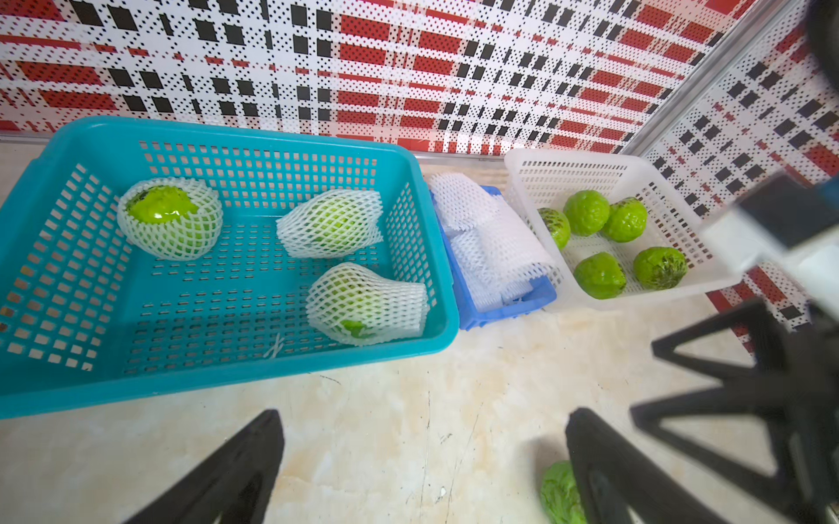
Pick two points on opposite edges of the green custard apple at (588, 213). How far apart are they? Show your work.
Physical size ≈ 7.2 cm
Edge pixels: (580, 191), (595, 232)
Size in pixels = √((595 − 580)² + (232 − 191)²) = 44 px
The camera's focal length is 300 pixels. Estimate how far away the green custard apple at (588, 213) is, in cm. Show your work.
Distance from the camera = focal length × physical size ÷ size in pixels = 300 × 7.2 ÷ 44 = 49.1 cm
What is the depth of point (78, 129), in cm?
27.5
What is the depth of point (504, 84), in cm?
54.1
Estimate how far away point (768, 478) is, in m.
0.148
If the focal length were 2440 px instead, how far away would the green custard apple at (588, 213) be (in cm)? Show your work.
Distance from the camera = focal length × physical size ÷ size in pixels = 2440 × 7.2 ÷ 44 = 399.3 cm
